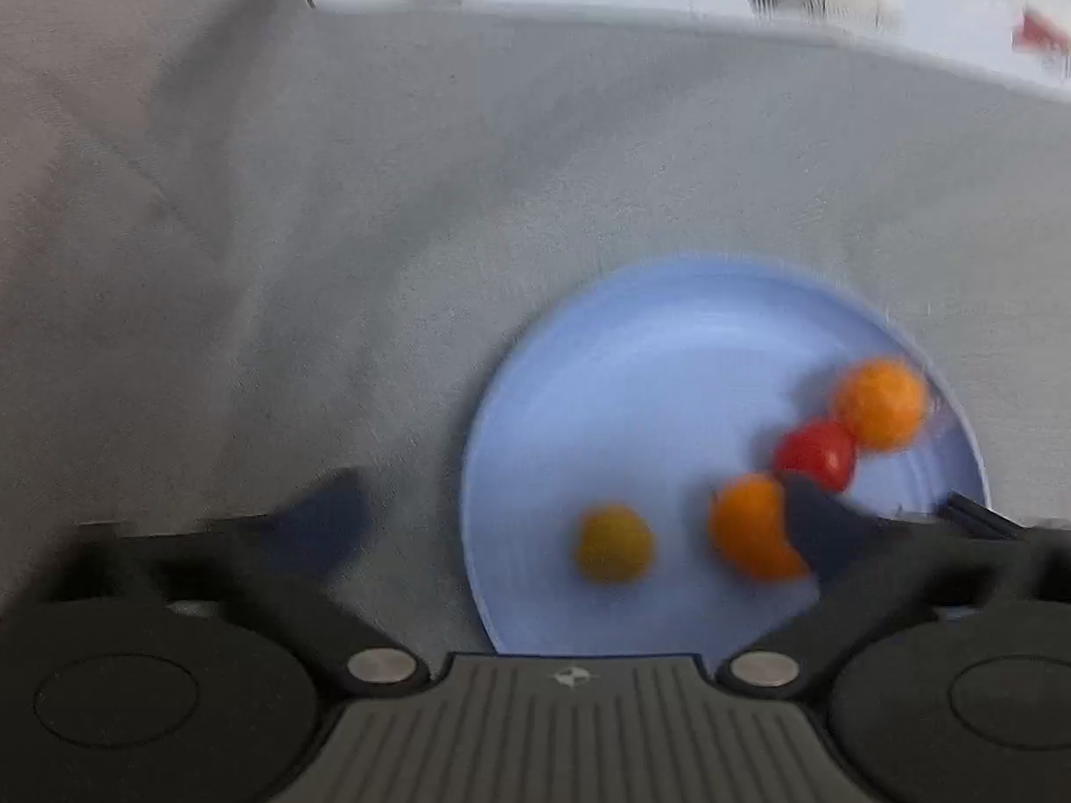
Operator: If I put my fingers on the right side of the small yellow fruit at (613, 542), from the camera's view, are they between the small yellow fruit at (613, 542) and the red tomato at (817, 451)?
Robot: yes
Operator: Along the image's horizontal, which way should someone push the small yellow fruit at (613, 542) to move it toward the orange at (881, 399), right or left?
Robot: right
